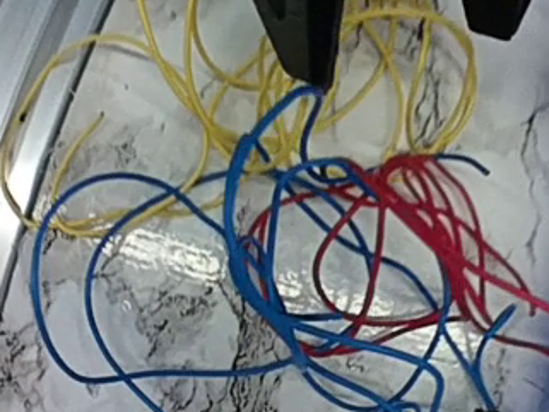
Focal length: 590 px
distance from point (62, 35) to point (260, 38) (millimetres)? 70
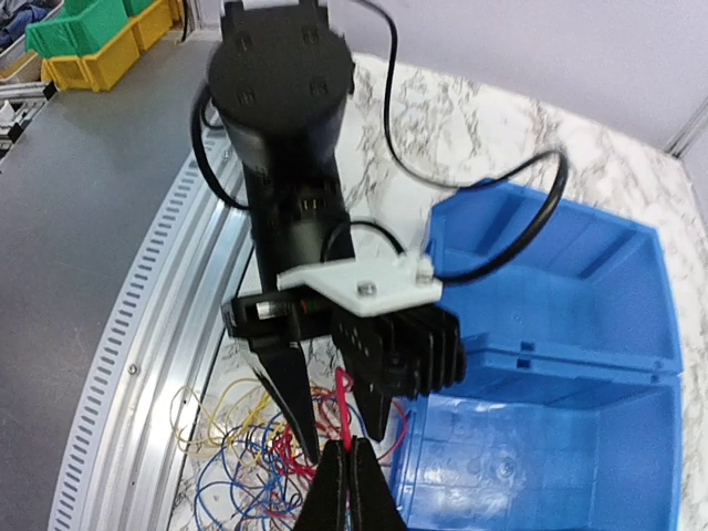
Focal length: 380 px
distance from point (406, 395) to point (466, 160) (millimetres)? 418
